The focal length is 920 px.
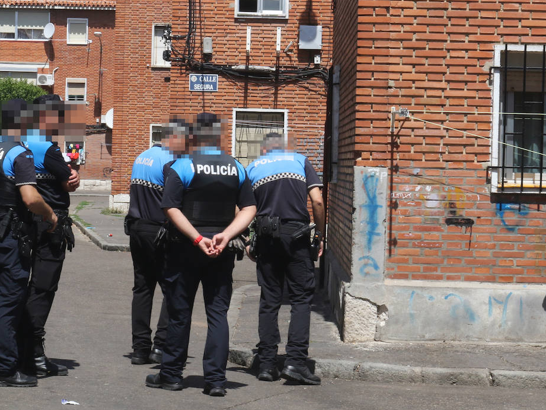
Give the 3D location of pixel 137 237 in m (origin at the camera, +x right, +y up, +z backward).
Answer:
(-1.16, -0.28, -7.79)

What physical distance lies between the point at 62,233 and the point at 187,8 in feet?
42.5

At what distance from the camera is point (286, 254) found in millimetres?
7422

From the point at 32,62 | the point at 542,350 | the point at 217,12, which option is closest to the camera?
the point at 542,350

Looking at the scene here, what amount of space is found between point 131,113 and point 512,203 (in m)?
17.5

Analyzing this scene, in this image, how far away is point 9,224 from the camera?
21.4 feet

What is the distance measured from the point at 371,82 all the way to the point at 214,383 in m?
3.30

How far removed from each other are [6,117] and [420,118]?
3754 millimetres

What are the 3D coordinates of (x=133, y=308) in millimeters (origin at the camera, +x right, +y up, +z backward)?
(-1216, -901, -7971)

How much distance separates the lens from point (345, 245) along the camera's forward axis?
9390mm

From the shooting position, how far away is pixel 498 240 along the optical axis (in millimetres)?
8486

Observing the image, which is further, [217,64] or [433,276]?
[217,64]

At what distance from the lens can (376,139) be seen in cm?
850

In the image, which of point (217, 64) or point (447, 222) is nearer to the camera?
point (447, 222)

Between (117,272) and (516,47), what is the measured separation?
8058 millimetres

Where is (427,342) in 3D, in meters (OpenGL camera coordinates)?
(1.41, -1.25, -8.41)

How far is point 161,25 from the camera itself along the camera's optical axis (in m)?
25.1

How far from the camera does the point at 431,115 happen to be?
8486mm

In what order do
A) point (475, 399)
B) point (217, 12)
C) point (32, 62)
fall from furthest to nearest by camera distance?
point (32, 62) > point (217, 12) > point (475, 399)

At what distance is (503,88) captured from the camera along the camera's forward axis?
8.54 m

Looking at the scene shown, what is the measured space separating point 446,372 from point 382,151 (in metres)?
2.17

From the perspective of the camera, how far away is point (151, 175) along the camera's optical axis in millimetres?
7698

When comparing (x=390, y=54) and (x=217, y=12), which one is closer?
(x=390, y=54)
